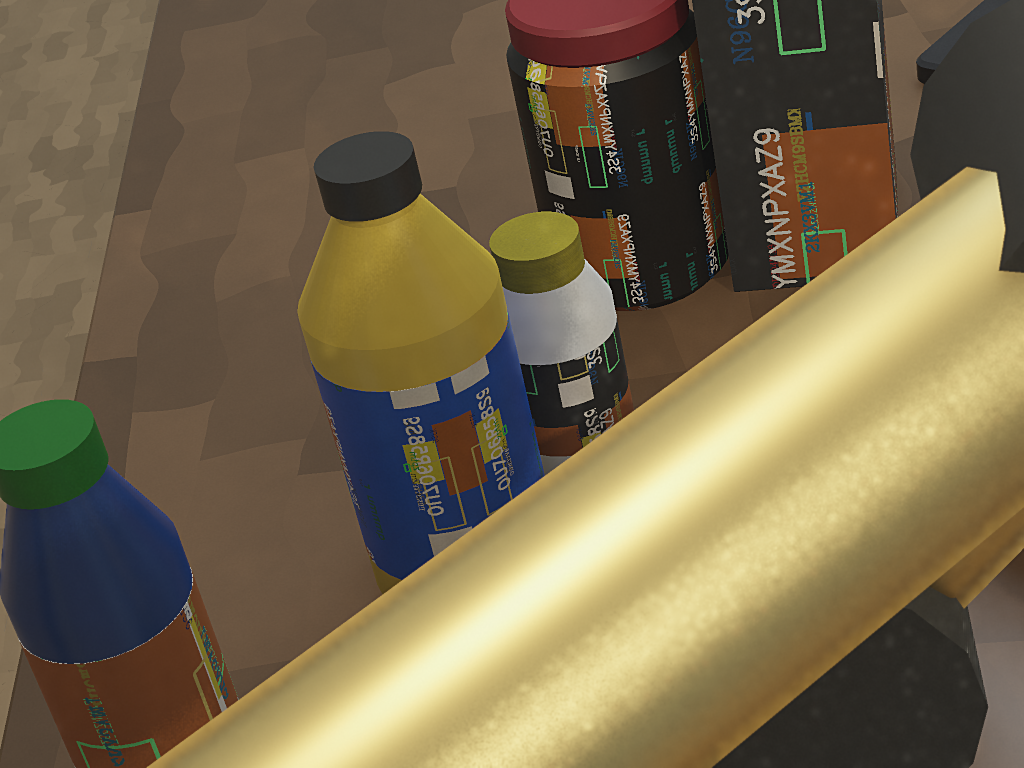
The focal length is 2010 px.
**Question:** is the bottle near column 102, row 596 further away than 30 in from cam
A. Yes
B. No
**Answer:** B

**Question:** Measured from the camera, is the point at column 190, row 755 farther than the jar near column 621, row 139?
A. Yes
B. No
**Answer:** B

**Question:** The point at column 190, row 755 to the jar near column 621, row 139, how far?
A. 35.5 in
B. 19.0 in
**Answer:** B

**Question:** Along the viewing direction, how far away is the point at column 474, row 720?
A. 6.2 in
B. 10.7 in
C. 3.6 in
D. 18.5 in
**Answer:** B

